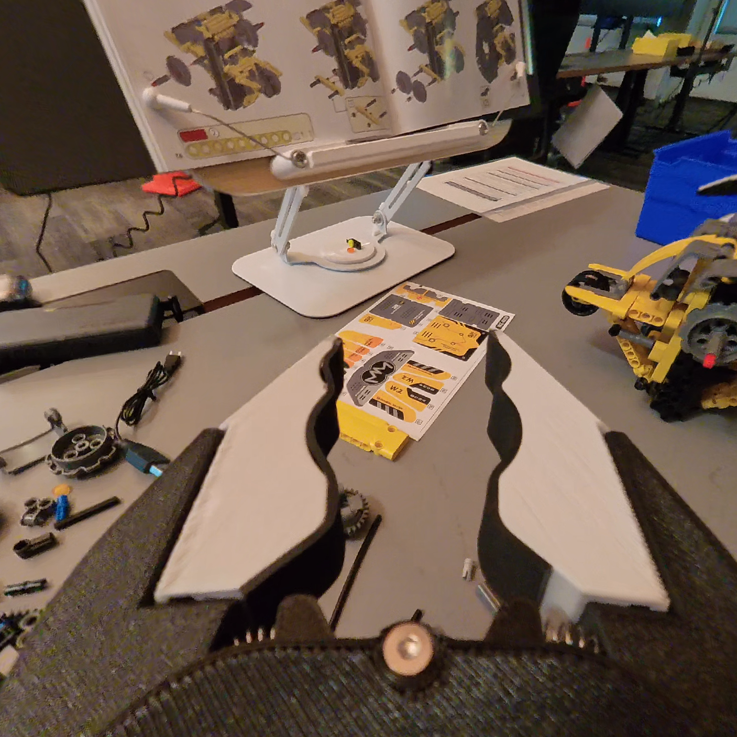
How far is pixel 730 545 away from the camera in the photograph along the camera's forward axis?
0.700 feet

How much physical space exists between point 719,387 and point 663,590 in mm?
315

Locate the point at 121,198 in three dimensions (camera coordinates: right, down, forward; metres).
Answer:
(-1.503, -1.052, 2.883)

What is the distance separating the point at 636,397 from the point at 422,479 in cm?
18.7

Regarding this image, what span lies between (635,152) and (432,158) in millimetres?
4153

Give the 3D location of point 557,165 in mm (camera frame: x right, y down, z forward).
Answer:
(1494, -1567, 3163)

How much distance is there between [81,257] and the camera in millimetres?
2242

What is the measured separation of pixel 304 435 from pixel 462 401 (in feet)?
0.790

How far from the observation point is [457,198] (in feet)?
2.168

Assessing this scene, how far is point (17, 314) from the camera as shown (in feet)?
1.303

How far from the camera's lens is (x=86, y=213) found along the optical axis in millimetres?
2701

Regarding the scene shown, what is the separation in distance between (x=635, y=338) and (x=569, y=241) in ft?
0.953

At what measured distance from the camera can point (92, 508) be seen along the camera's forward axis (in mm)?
261

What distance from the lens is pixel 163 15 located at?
0.277m

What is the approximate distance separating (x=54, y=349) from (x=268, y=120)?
0.805 ft

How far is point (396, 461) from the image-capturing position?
277 millimetres

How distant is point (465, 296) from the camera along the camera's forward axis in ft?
1.424

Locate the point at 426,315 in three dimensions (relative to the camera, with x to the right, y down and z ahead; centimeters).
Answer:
(6.1, -5.1, 40.9)

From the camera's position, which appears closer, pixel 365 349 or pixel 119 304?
pixel 365 349
